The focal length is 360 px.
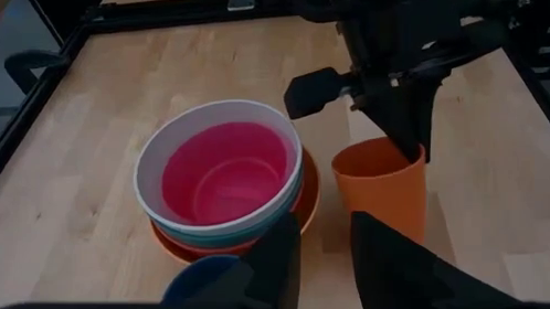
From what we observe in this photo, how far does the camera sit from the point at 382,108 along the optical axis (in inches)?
11.07

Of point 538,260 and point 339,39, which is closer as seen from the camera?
point 538,260

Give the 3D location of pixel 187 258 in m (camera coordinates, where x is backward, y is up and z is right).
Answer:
(-0.305, -0.089, -0.075)

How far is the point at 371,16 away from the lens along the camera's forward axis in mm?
257

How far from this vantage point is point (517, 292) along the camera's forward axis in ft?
1.020

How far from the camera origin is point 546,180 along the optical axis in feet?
1.249

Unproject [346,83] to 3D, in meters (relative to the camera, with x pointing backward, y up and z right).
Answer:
(-0.280, 0.056, 0.056)

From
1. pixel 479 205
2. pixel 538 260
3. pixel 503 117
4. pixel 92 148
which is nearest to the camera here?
pixel 538 260

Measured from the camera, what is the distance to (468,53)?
0.933 ft

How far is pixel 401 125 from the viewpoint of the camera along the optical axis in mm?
287

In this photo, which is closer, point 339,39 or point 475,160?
point 475,160

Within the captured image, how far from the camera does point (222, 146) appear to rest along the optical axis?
379 mm

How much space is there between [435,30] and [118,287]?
0.376 meters

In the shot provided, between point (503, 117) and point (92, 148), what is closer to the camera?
point (503, 117)

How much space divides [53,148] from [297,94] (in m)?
0.420

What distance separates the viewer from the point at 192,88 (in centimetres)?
57.2

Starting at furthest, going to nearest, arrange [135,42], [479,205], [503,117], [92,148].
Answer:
[135,42], [92,148], [503,117], [479,205]

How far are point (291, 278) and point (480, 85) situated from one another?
0.525 meters

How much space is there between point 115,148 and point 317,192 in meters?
0.318

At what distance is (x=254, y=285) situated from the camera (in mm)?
61

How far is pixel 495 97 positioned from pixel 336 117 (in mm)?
217

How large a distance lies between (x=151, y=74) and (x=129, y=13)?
0.214 meters

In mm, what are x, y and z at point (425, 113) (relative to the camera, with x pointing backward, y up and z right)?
(-294, 35, 126)
